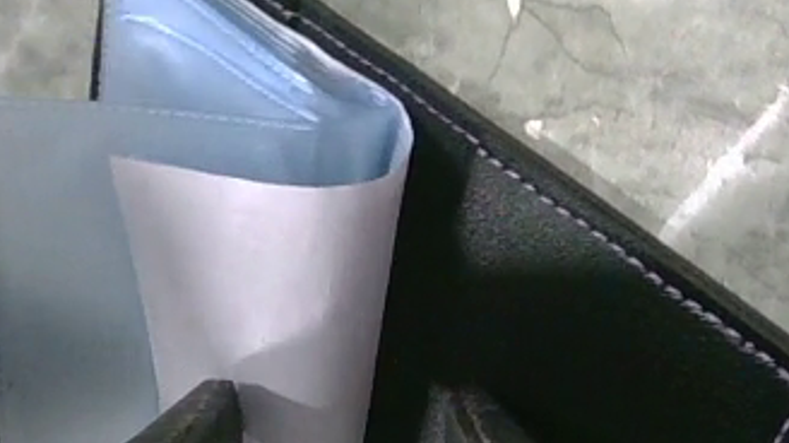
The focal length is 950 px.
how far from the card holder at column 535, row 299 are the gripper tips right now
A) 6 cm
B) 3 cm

B

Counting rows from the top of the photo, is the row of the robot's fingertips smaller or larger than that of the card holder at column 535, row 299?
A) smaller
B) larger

B

